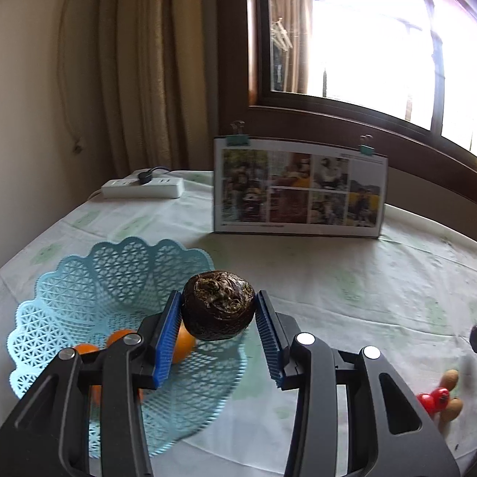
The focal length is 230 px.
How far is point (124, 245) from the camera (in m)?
0.24
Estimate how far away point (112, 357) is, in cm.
6.4
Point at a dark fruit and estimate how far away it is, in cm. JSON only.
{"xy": [218, 305], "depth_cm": 10.3}
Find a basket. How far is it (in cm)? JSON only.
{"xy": [80, 293], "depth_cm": 21.1}
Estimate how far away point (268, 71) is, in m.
0.64
